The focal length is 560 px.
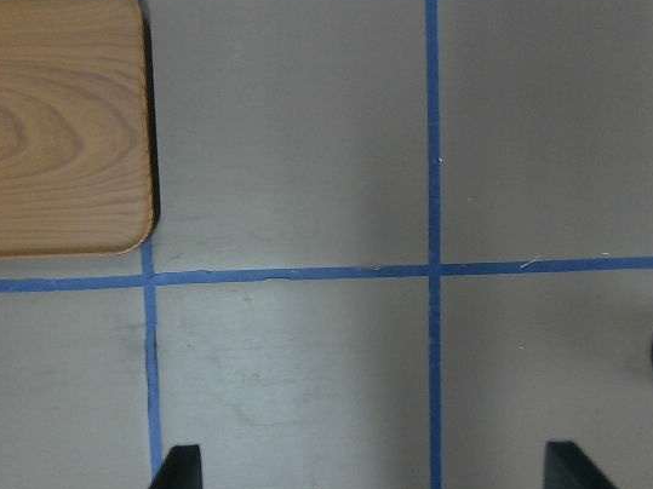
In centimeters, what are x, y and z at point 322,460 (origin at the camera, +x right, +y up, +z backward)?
(-0.3, -18.8, -48.4)

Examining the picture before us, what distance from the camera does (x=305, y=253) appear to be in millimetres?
473

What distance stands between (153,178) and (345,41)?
19.5cm

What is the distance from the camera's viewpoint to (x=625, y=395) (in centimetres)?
48.3

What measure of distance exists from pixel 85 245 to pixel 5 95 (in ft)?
0.454

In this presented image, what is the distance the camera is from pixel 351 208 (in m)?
0.470

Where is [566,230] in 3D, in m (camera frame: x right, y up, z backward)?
(0.202, 0.012, -0.473)

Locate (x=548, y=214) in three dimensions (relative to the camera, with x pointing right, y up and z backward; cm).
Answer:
(18.7, 2.5, -47.2)

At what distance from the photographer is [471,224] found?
0.472m

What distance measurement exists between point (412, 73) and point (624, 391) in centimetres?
32.9

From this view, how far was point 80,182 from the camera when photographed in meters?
0.465

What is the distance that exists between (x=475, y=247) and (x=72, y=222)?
1.110 ft

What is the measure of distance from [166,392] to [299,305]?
0.137m

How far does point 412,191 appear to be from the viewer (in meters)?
0.470

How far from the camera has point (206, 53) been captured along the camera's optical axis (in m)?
0.462

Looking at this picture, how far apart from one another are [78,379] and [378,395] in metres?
0.258

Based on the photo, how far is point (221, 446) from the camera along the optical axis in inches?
19.01

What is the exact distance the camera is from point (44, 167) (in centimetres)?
46.5
